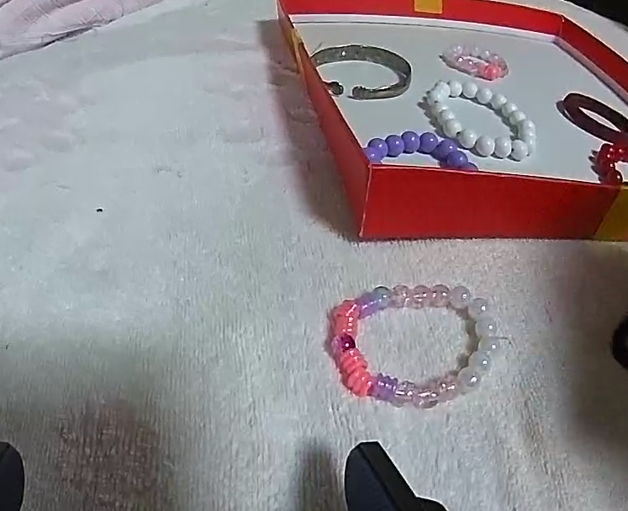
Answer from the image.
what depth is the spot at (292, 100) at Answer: 28.4cm
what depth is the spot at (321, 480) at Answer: 13.0cm
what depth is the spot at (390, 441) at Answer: 13.9cm
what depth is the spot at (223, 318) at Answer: 16.8cm
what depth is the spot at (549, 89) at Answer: 31.9cm
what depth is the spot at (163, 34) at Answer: 38.1cm
